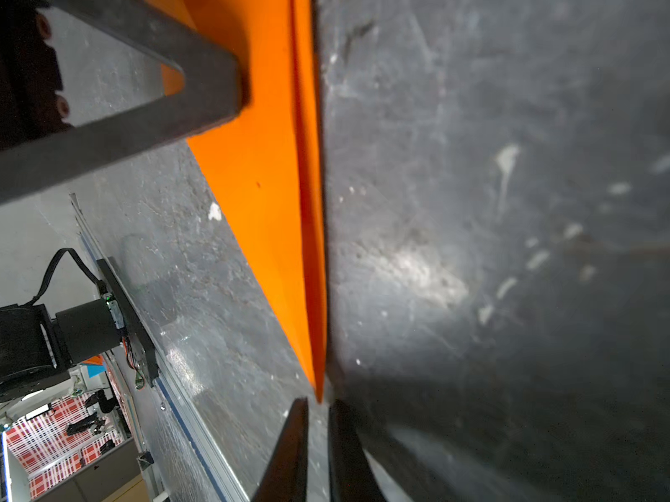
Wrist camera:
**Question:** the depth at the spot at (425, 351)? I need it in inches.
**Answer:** Somewhere near 2.7 inches.

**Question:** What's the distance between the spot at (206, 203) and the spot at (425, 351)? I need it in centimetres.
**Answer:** Close to 10.7 centimetres.

